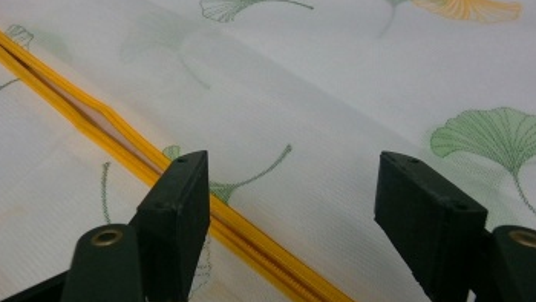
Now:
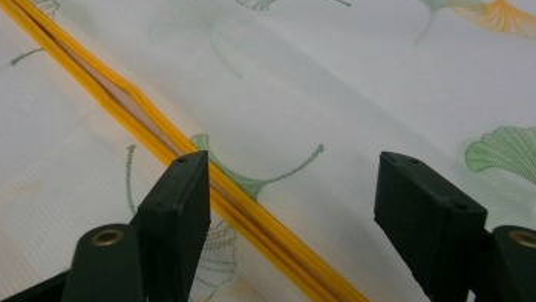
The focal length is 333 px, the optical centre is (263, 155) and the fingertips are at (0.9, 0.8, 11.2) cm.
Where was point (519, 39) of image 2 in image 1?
[479, 24]
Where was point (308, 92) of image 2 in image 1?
[275, 96]
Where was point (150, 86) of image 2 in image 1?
[122, 105]
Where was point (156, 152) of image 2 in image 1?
[131, 167]
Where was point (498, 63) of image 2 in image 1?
[459, 50]
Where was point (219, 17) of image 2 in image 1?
[186, 32]
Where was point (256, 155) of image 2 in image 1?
[226, 161]
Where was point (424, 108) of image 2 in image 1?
[389, 100]
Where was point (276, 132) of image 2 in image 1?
[245, 137]
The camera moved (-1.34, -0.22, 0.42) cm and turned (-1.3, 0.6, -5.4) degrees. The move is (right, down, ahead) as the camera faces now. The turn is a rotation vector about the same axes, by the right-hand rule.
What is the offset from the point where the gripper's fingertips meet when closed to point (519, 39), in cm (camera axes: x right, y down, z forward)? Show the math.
Match in image 1: (479, 24)
Lens distortion: small
Corrected for the turn = (479, 24) rotated by (1.3, -0.6, 5.4) degrees = (488, 37)
Parallax in x = 488 − 519 = -31 px
Pixels from centre = 488 − 263 = 225 px
Depth = (focal length × move right − pixels from centre × move ahead) ÷ parallax = (333 × (-1.34) − 225 × 0.42) ÷ (-31) = (-446.22 − 94.5) ÷ (-31) = -540.72 ÷ (-31) = 17.4 cm
Right of the camera = (x − centre x) × depth ÷ focal length = (519 − 263) × 17.4 ÷ 333 = 13.4 cm
Down from the camera = (y − centre y) × depth ÷ focal length = (39 − 155) × 17.4 ÷ 333 = -6.1 cm
From the fingertips = (right, down, depth) − fingertips = (13.4, -6.1, 17.4) − (0.9, 0.8, 11.2) = (12.5, -6.9, 6.2) cm
Would closing now pinch that exact spot? no
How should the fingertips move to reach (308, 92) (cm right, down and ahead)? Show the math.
Match in image 1: (275, 96)
Lens distortion: small
Corrected for the turn = (275, 96) rotated by (1.3, -0.6, 5.4) degrees = (277, 89)
Parallax in x = 277 − 308 = -31 px
Pixels from centre = 277 − 263 = 14 px
Depth = (focal length × move right − pixels from centre × move ahead) ÷ parallax = (333 × (-1.34) − 14 × 0.42) ÷ (-31) = (-446.22 − 5.88) ÷ (-31) = -452.1 ÷ (-31) = 14.6 cm
Right of the camera = (x − centre x) × depth ÷ focal length = (308 − 263) × 14.6 ÷ 333 = 2.0 cm
Down from the camera = (y − centre y) × depth ÷ focal length = (92 − 155) × 14.6 ÷ 333 = -2.8 cm
From the fingertips = (right, down, depth) − fingertips = (2.0, -2.8, 14.6) − (0.9, 0.8, 11.2) = (1.1, -3.6, 3.4) cm
Would closing now pinch that exact spot? no
